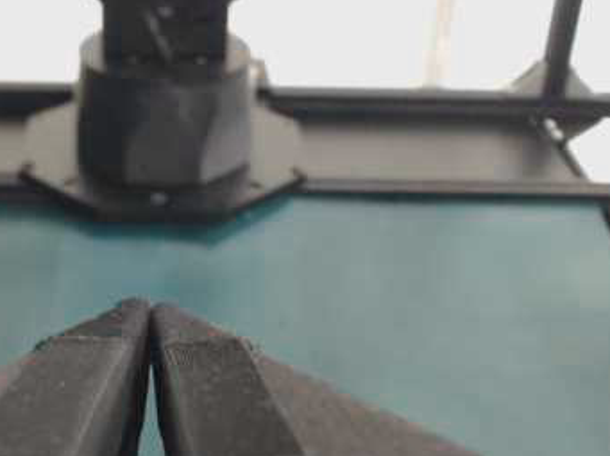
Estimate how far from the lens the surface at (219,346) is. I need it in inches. 4.0 inches
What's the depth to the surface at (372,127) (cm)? 91.0 centimeters
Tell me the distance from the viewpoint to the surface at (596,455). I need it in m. 0.580 meters
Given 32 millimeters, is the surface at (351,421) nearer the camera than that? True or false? false
